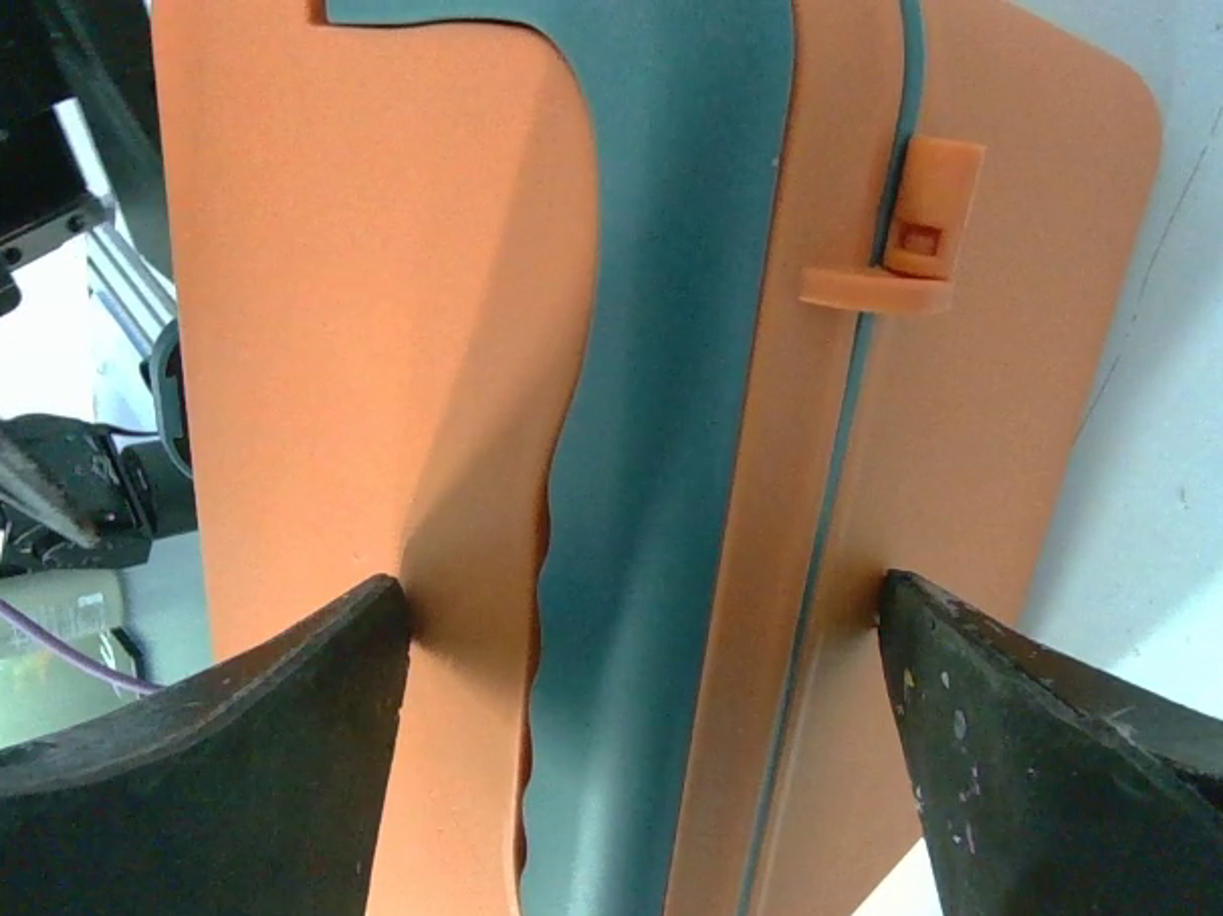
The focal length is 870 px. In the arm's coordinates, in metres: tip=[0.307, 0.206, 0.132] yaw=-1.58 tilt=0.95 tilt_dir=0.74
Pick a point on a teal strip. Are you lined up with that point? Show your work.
Teal strip: pixel (685, 61)
Spot straight below the gripper: (649, 587)
Offset right in the picture ~ 0.035 m
Offset up in the picture ~ 0.072 m
Picture right, in the arm's axes = (cos(yaw), sin(yaw)) = (cos(-1.58), sin(-1.58)) = (-0.009, -1.000)
Picture up, in the arm's axes = (-sin(yaw), cos(yaw)) = (1.000, -0.009)
Move = offset right * picture right + offset up * picture up = 0.035 * (-0.009, -1.000) + 0.072 * (1.000, -0.009) = (0.072, -0.036) m
Goal = tip + move = (0.307, 0.206) + (0.072, -0.036) = (0.379, 0.170) m
Length of the move = sqrt(0.072**2 + (-0.036)**2) = 0.080 m
Lined up (within 0.02 m)? 0.080 >= 0.02, so no
